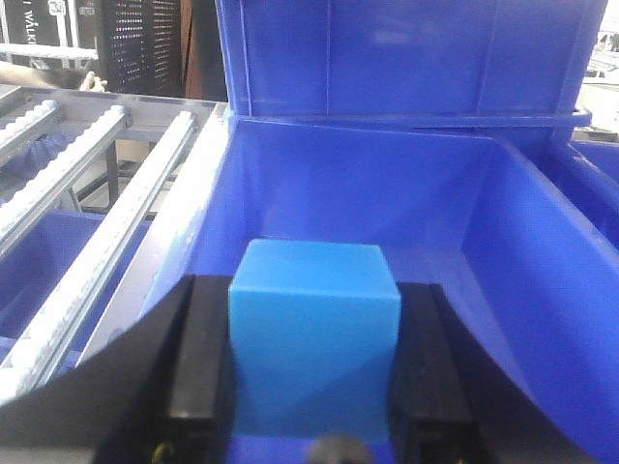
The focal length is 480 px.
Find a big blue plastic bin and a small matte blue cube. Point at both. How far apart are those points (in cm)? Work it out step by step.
Big blue plastic bin: at (522, 251), depth ≈ 51.3 cm
Small matte blue cube: at (314, 333), depth ≈ 9.7 cm
Difference in the image plane ≈ 23.7 cm
Depth difference = 51.3 - 9.7 = 41.6 cm
Straight-line distance = sqrt(difference in the image plane^2 + depth difference^2) = sqrt(23.7^2 + 41.6^2) = 47.9 cm
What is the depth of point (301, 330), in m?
0.10
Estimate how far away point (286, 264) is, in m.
0.11
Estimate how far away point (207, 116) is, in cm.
109.6
